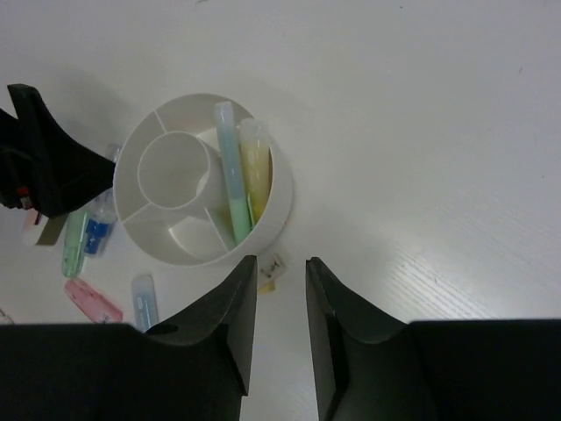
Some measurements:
(1) Under 40 cm from the camera, the surface at (159, 186)? Return a boolean.
Solution: true
(2) Under 53 cm from the camera, the surface at (535, 79)? Return a boolean.
Solution: true
(3) Under 50 cm from the camera, the surface at (394, 211)? Return a boolean.
Solution: true
